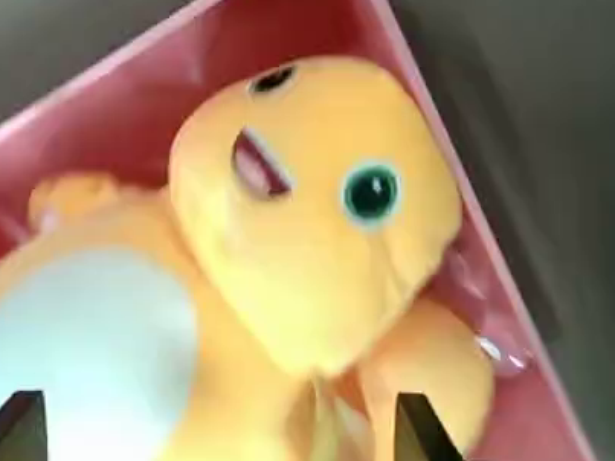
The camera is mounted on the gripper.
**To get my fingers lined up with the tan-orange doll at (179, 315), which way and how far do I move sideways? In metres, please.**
0.019 m left

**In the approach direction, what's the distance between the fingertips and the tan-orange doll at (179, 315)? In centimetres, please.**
4.4 cm

